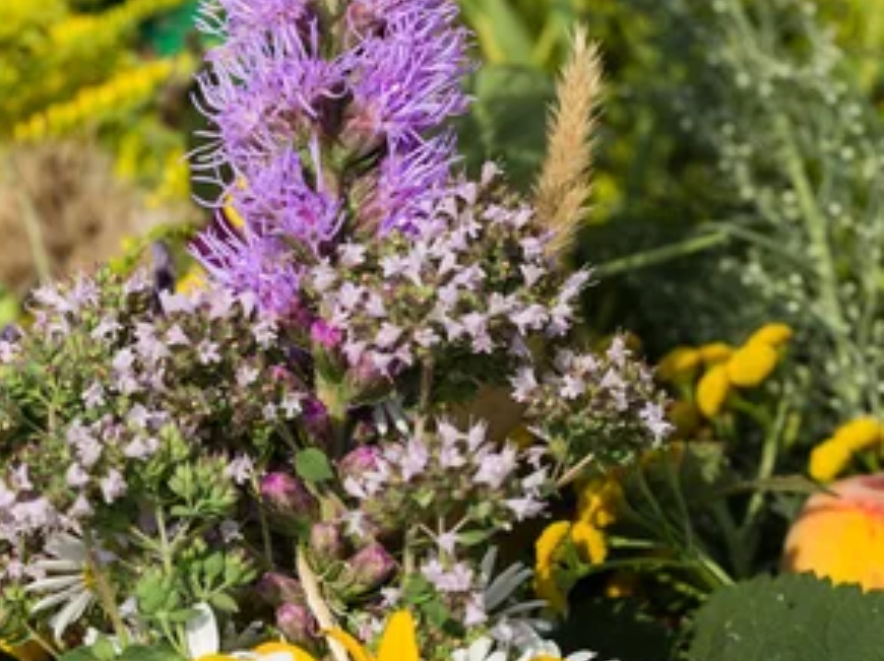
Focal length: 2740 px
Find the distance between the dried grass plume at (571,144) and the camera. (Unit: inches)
24.7
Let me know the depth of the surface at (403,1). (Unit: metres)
0.588
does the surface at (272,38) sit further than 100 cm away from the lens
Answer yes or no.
no
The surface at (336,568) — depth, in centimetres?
58.8
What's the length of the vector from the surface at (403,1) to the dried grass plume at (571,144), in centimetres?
6.5
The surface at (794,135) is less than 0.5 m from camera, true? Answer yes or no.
no
